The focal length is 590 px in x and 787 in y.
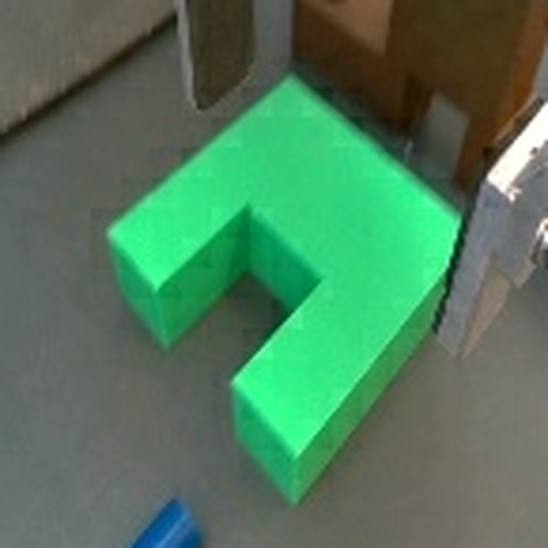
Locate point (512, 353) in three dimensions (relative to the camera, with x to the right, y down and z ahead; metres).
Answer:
(0.096, 0.024, 0.235)

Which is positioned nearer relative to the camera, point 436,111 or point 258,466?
point 258,466

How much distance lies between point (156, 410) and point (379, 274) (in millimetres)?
92

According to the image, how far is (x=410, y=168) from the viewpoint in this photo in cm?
28.5

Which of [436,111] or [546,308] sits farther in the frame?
[436,111]

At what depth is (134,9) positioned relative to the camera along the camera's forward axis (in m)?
0.319

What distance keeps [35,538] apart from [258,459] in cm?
7.8

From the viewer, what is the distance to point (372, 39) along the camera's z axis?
11.13 inches

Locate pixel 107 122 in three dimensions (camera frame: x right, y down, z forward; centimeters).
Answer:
(-8.3, -5.6, 29.9)

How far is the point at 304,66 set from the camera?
12.61 inches

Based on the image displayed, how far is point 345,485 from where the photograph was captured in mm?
209

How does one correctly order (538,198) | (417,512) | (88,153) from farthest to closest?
1. (88,153)
2. (417,512)
3. (538,198)

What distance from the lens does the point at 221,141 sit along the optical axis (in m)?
0.249

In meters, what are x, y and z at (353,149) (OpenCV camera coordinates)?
(0.033, -0.039, 0.247)

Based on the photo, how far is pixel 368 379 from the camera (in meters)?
0.204

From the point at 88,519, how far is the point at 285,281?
9.8 centimetres

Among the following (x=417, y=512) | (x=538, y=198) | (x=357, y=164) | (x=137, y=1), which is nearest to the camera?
(x=538, y=198)

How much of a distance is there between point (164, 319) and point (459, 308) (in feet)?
0.414

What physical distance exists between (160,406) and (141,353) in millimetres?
20

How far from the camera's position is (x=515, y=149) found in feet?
0.360

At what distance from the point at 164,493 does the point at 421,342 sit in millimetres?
109

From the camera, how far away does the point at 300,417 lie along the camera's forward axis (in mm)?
188

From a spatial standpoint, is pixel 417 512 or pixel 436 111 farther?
pixel 436 111
